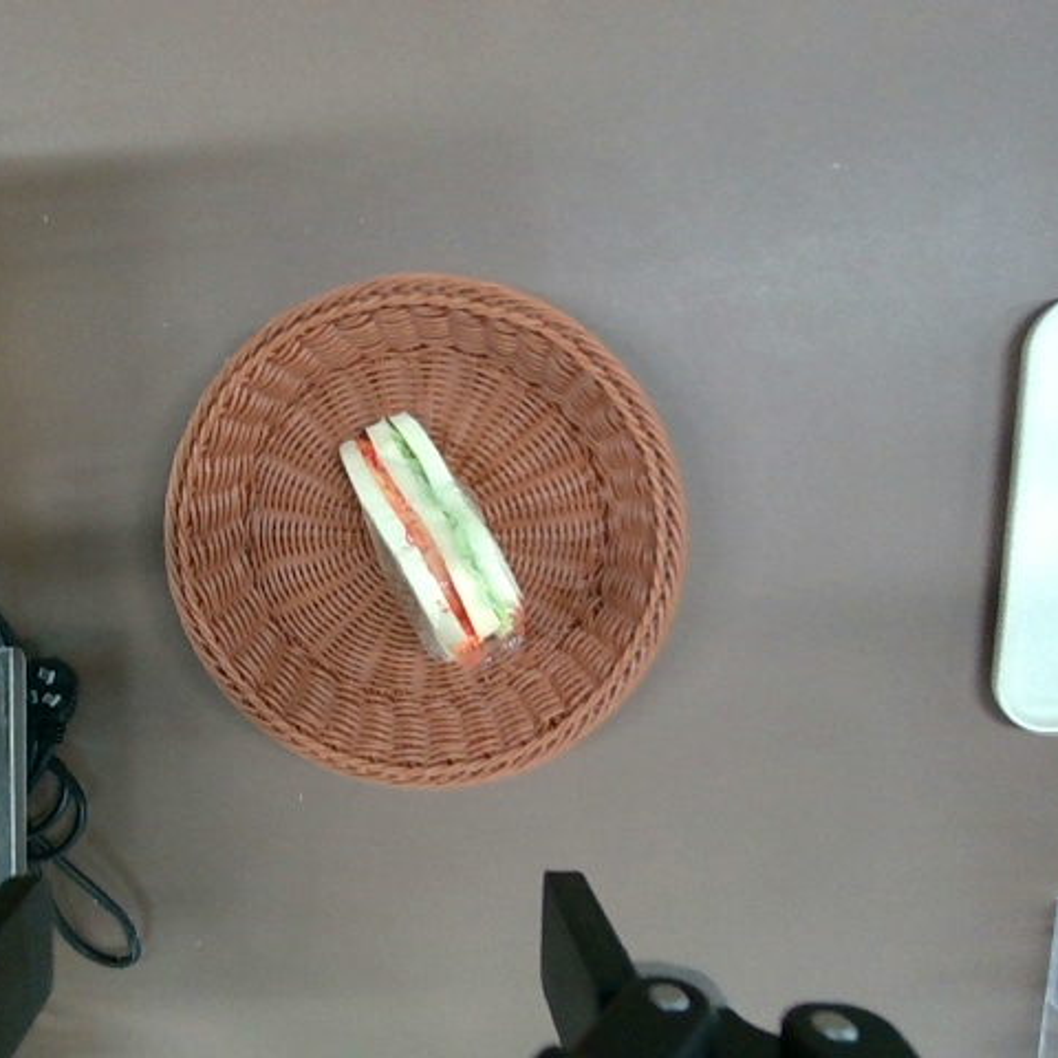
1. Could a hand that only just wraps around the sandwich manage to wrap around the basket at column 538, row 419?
No
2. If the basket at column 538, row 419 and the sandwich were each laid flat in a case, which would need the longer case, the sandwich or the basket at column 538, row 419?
The basket
